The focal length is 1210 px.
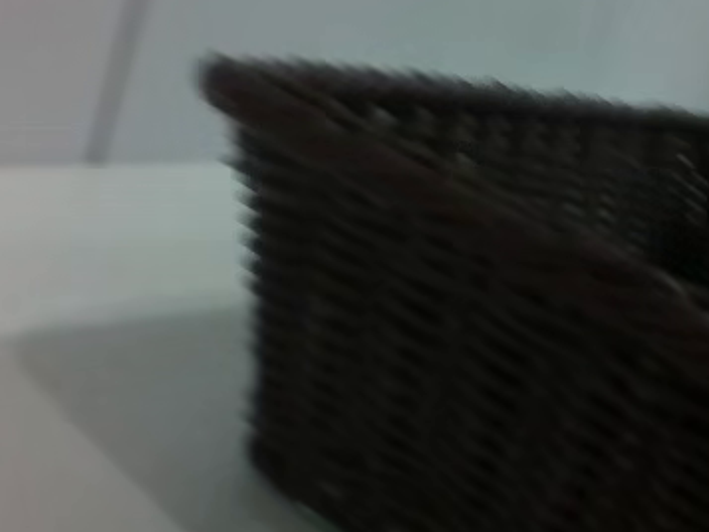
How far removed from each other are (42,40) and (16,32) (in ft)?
0.044

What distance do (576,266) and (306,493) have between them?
0.487ft

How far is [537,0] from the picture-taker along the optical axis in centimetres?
77.5

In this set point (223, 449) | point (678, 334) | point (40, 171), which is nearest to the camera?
point (678, 334)

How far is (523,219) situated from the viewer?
308mm

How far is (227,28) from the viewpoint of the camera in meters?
0.627

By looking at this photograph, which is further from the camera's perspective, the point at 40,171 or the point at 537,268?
the point at 40,171

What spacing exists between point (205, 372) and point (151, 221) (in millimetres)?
133

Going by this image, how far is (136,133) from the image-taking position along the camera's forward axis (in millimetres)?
627

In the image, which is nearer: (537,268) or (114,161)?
(537,268)

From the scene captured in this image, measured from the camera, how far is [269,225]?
37.6 cm

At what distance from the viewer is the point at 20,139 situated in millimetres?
584

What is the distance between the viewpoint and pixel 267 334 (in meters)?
0.396

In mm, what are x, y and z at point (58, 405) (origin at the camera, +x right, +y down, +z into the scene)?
(-100, 48, 422)

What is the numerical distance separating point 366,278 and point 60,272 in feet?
0.652

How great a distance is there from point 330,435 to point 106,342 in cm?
12.3

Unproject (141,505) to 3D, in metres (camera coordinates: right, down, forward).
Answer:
(-0.066, 0.075, 0.388)

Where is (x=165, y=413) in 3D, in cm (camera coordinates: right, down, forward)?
(-6.7, 5.3, 43.8)

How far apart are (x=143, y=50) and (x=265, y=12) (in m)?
0.071

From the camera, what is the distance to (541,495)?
1.117 feet

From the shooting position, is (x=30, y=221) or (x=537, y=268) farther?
(x=30, y=221)

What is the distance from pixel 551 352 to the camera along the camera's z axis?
0.316 metres

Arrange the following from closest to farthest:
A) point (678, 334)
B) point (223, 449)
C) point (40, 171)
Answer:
point (678, 334), point (223, 449), point (40, 171)
